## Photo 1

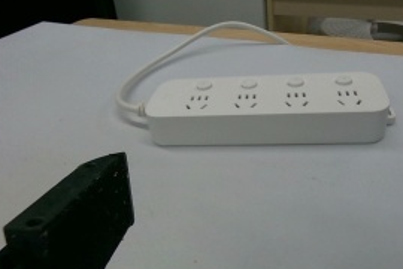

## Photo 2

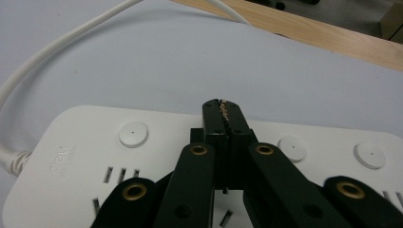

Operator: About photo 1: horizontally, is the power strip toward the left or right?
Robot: right
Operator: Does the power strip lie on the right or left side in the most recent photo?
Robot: left
